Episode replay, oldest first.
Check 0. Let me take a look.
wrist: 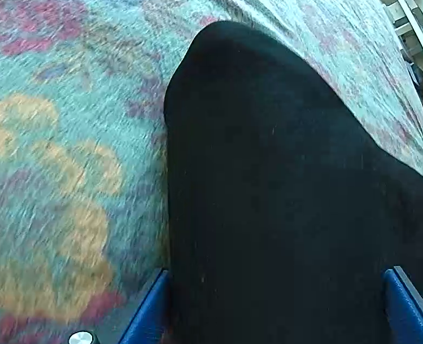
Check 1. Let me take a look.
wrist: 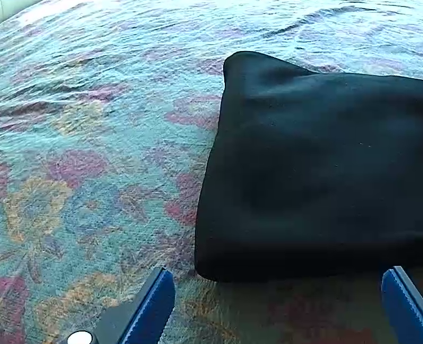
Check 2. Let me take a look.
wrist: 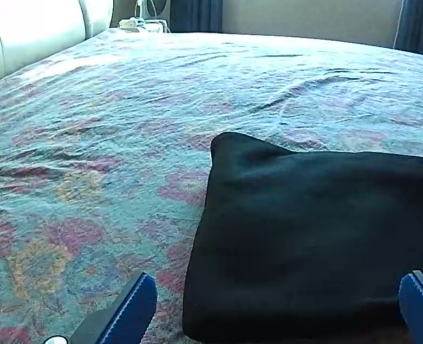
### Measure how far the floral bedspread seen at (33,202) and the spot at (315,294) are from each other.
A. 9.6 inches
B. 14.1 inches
B

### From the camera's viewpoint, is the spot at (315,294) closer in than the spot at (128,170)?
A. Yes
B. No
A

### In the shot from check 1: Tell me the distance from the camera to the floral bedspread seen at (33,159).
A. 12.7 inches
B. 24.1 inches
A

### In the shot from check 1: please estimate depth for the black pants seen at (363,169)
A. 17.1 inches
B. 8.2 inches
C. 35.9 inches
B

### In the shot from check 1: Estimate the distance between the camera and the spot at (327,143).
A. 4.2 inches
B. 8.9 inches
B

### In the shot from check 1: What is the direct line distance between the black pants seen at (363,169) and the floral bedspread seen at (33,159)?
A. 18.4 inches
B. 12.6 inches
B

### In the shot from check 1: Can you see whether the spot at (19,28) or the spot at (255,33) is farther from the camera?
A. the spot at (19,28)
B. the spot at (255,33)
A

